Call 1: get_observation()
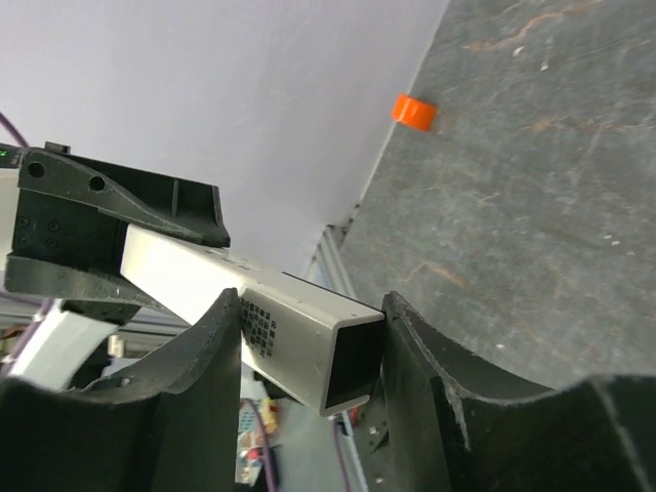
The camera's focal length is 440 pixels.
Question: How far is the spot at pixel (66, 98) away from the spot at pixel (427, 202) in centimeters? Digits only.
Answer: 52.0

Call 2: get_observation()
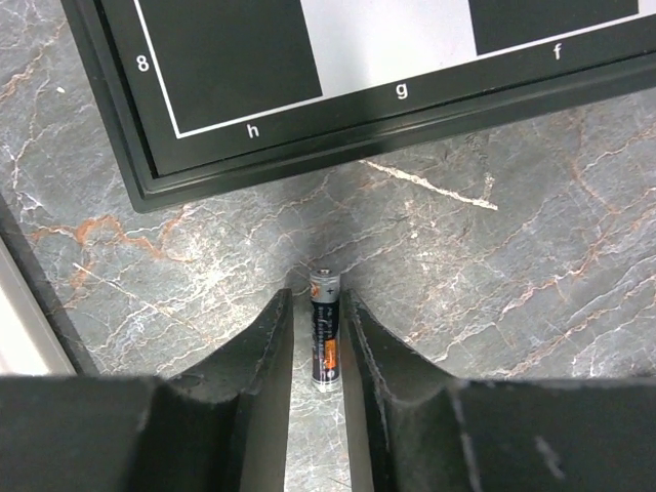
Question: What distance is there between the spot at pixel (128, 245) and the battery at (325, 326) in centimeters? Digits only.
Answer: 7.2

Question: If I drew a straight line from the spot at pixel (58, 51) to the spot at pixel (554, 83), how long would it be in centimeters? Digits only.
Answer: 14.1

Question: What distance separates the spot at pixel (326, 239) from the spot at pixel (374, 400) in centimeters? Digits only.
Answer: 9.1

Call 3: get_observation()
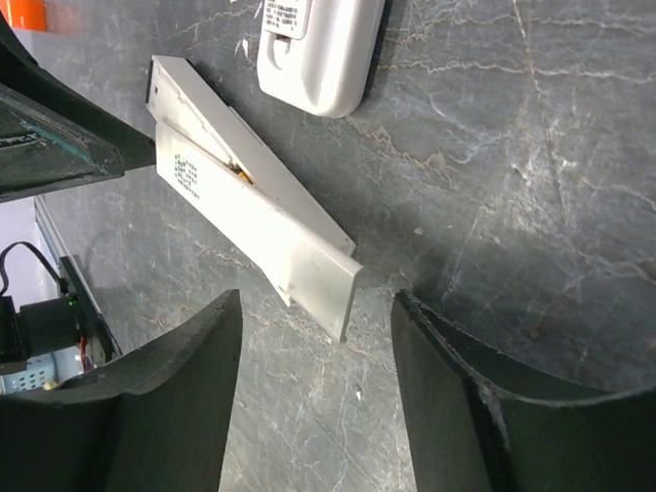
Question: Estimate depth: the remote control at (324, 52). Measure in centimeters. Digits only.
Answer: 13.7

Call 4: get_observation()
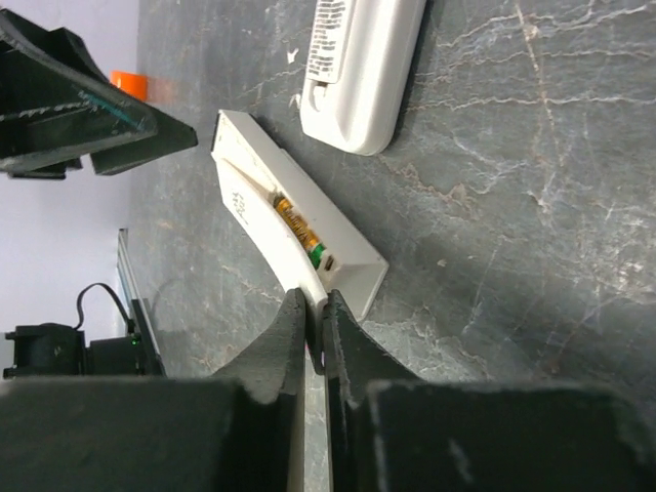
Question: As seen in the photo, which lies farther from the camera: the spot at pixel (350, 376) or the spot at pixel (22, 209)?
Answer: spot at pixel (22, 209)

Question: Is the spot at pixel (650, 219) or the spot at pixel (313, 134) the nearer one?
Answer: spot at pixel (650, 219)

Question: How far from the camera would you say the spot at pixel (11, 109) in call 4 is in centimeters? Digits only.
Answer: 22.9

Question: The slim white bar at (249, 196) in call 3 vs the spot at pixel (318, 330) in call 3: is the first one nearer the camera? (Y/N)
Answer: Y

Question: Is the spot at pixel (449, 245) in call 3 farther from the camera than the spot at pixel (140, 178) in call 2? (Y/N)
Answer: Y

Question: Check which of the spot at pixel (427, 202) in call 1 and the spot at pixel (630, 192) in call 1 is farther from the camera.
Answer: spot at pixel (427, 202) in call 1

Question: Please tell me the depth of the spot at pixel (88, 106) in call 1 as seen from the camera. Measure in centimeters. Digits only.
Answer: 62.8

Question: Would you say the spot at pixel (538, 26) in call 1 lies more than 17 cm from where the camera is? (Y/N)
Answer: Y

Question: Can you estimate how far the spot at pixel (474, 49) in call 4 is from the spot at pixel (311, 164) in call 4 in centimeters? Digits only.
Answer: 9.8

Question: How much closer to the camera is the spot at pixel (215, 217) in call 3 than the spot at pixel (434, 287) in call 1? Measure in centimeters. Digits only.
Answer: 31.2

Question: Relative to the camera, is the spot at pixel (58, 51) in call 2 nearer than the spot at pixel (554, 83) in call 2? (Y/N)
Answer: N

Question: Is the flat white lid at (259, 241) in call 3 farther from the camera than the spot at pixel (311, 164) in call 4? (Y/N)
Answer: N

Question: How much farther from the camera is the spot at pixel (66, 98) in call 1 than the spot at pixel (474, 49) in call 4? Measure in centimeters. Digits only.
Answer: 48.4

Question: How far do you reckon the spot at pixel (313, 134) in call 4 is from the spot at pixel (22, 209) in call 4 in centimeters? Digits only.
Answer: 72.1

